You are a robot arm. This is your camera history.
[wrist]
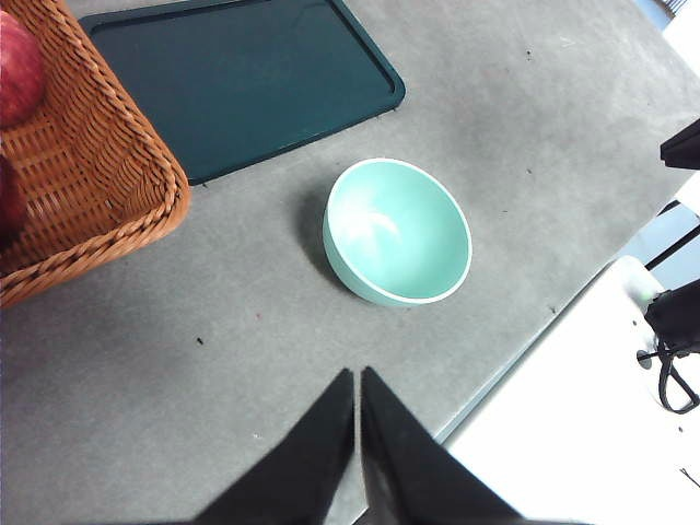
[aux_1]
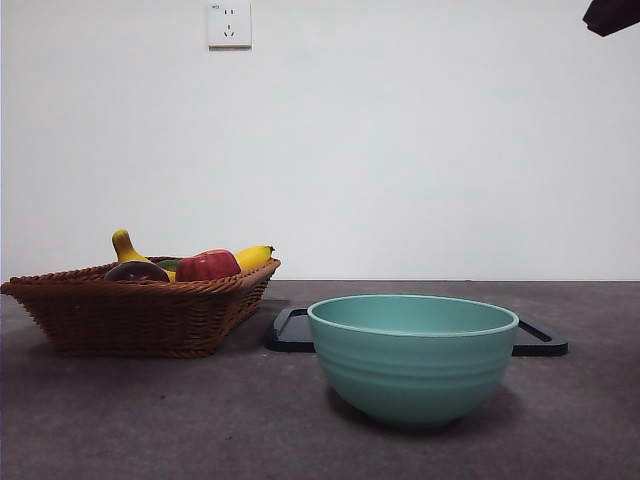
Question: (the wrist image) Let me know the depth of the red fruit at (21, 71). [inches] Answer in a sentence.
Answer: Relative to the camera, the red fruit at (21, 71) sits at a depth of 11.4 inches.

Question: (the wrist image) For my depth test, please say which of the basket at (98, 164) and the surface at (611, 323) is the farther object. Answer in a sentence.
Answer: Of the two, the basket at (98, 164) and the surface at (611, 323), the farther is the surface at (611, 323).

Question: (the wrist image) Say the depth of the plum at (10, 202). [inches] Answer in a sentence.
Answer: Relative to the camera, the plum at (10, 202) sits at a depth of 10.4 inches.

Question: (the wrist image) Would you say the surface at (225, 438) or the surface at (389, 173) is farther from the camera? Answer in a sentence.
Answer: Of the surface at (225, 438) and the surface at (389, 173), the more distant from the viewpoint is the surface at (389, 173).

